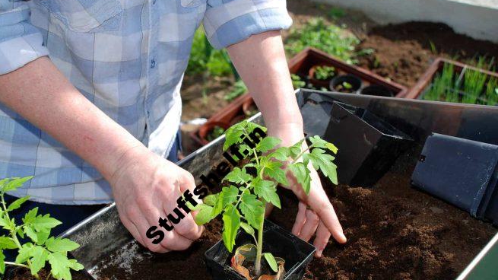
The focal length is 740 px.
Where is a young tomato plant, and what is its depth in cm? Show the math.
Location: (262, 185)
Edges: (223, 240), (314, 136)
Size in the image = √((314 − 223)² + (240 − 136)²) = 138 px
Real size ≈ 15.1 cm
Distance from the camera = focal length × real size ÷ size in the image = 740 × 15.1 ÷ 138 = 81.0 cm
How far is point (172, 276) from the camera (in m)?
0.949
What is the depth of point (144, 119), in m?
1.013
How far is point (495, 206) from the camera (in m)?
0.956
